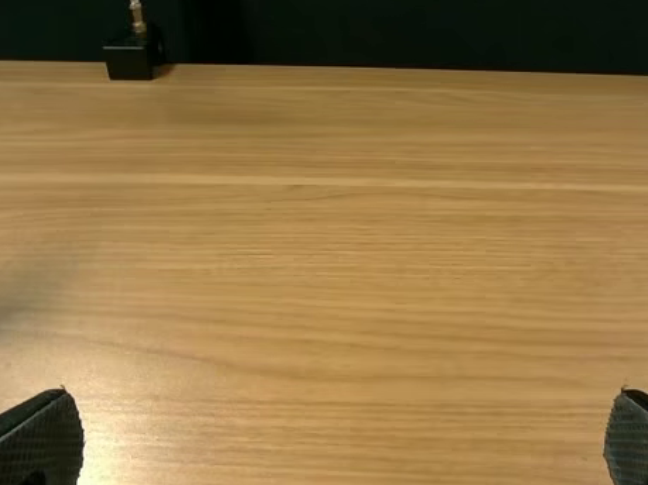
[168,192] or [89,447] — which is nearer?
[89,447]

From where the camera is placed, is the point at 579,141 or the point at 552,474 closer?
the point at 552,474

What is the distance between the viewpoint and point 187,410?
262 millimetres

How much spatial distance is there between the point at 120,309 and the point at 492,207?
10.02 inches

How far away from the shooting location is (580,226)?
0.373 m

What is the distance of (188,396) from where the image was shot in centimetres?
26.7

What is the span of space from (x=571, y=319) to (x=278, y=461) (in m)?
0.179

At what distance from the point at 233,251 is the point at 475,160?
0.215 m

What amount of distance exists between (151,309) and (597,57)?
64.1 cm

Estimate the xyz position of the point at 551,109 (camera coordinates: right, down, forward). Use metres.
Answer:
(0.220, -0.129, 0.518)

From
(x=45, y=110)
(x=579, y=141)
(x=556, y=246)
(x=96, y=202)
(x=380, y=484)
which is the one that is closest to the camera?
(x=380, y=484)

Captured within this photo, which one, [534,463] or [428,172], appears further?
[428,172]

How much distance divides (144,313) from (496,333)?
19.5cm

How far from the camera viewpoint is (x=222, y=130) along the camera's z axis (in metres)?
0.480

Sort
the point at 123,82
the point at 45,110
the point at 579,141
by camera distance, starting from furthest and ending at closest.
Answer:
the point at 123,82, the point at 45,110, the point at 579,141

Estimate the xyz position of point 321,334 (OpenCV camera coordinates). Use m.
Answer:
(-0.001, 0.049, 0.298)

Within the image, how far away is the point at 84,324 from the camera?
304 mm

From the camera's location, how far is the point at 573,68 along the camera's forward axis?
69.2 centimetres

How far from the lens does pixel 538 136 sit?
0.476 metres

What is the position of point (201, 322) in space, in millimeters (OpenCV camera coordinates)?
(-67, 44, 306)

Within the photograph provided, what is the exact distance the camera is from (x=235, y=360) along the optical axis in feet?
0.935

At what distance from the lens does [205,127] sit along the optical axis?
0.485m

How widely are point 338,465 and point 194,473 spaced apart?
6.1 centimetres
